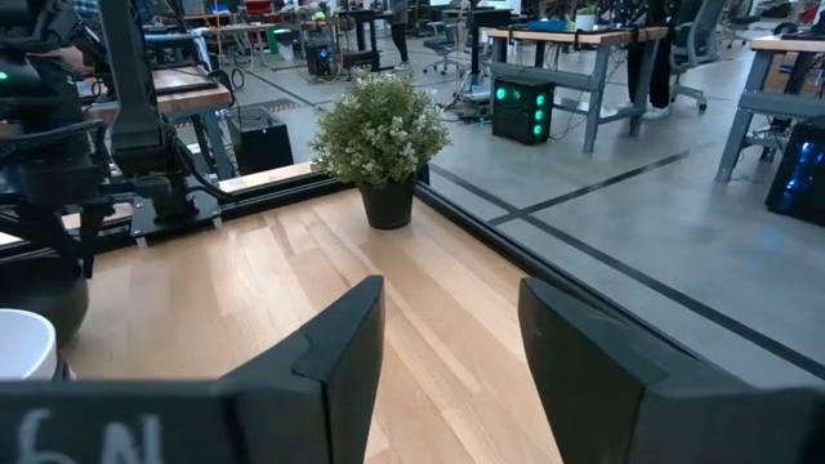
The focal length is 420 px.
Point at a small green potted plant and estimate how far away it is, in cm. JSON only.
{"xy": [382, 134], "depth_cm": 52.4}
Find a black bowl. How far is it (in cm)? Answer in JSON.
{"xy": [44, 289], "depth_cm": 45.3}
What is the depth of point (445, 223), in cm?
63.6
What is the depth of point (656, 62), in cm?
349.9
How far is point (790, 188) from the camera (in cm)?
220.1
